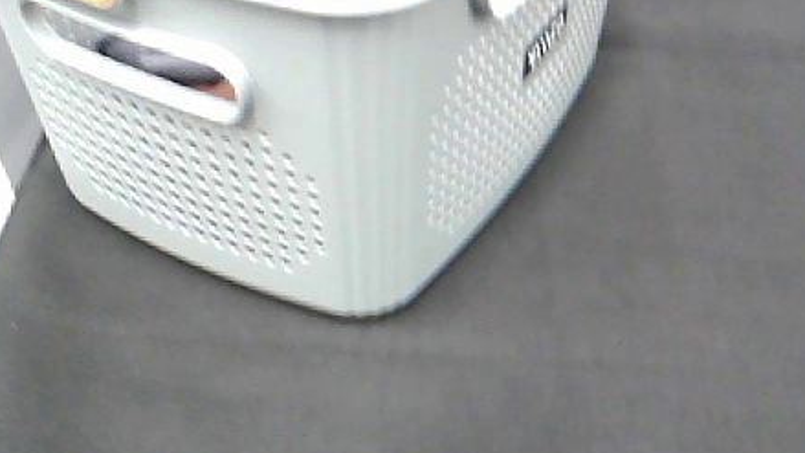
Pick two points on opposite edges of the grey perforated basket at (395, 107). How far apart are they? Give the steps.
Physical span ≈ 30.8 cm
Edge pixels: (41, 119), (562, 119)
Span in the image = 562 - 41 = 521 px
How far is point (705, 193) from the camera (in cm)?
58.8
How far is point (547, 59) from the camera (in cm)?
51.9
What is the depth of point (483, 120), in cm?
46.8
